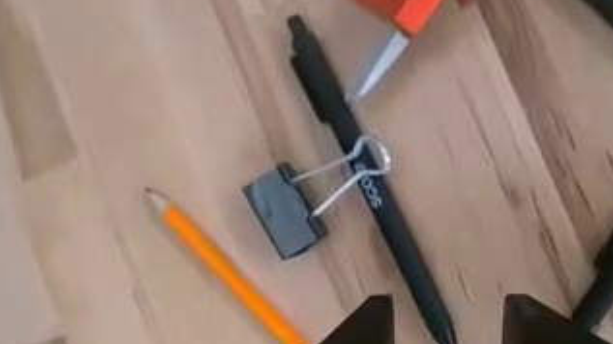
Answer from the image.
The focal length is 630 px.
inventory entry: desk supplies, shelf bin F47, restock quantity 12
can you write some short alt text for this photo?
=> a black pen, a binder clip and an orange pencil lying on a wooden surface.
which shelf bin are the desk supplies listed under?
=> bin F47
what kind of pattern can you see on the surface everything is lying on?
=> wood grain with darker streaks
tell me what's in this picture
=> it's a view from above of a pencil, a binder clip, a black pen and part of something orange with a pointed metal tip, with dark gripper tips at the bottom edge.
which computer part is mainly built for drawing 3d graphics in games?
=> the graphics card (gpu)
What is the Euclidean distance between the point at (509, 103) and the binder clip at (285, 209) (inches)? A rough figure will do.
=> 4
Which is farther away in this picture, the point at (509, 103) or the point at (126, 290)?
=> point at (126, 290)
